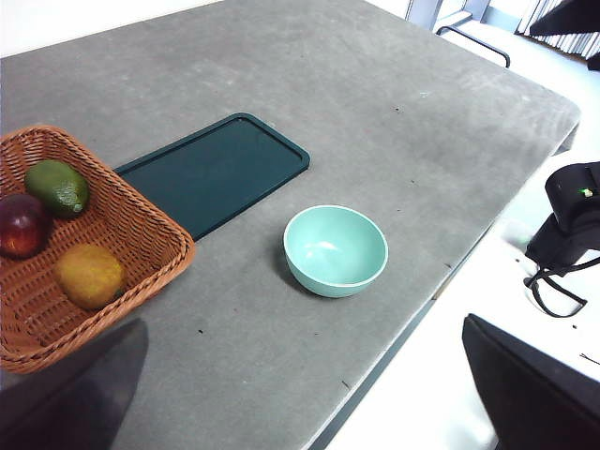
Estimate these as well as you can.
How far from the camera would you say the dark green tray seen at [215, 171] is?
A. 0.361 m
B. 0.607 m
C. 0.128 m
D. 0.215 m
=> B
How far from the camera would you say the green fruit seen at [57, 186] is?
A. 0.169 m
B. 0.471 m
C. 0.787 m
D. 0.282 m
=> B
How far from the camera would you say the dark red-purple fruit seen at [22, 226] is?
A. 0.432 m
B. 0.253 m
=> A
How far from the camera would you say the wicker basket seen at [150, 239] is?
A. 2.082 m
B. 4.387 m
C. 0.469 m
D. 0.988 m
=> C
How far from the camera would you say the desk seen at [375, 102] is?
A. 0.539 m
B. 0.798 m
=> B
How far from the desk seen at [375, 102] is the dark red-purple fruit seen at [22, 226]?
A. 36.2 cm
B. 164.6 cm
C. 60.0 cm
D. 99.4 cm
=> C
